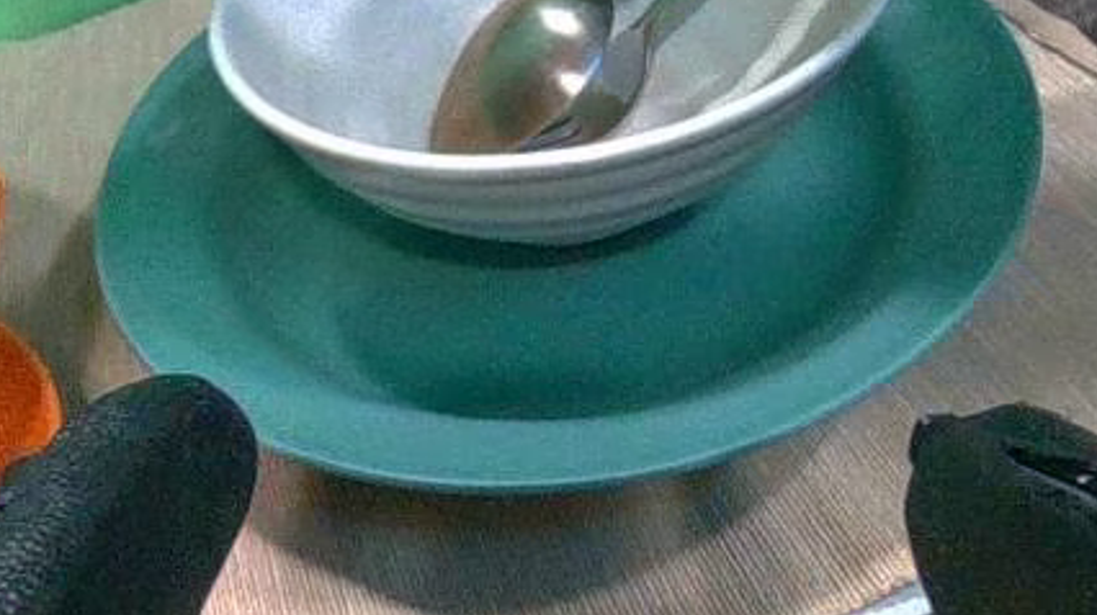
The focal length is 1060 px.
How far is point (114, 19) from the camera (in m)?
0.39
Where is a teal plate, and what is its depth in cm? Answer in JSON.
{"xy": [557, 304], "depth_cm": 25.0}
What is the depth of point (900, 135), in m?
0.25
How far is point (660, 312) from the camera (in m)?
0.24
